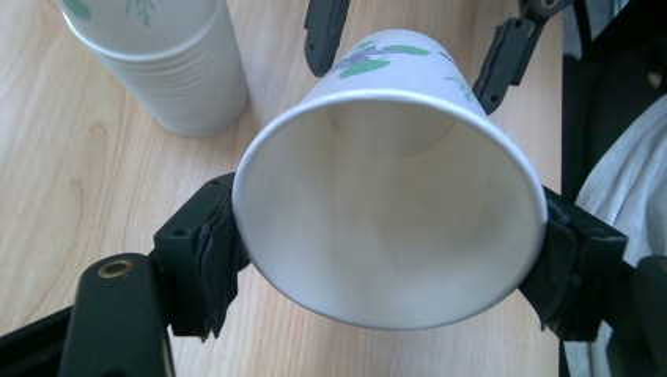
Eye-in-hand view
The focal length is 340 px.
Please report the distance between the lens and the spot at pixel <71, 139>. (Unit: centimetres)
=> 23.5 centimetres
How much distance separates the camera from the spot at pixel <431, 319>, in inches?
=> 3.5 inches
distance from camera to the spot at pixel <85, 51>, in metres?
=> 0.251 metres
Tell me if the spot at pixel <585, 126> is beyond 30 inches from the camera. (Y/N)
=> N
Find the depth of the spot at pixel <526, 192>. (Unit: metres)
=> 0.076 metres
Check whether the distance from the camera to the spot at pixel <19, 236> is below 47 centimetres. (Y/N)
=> Y
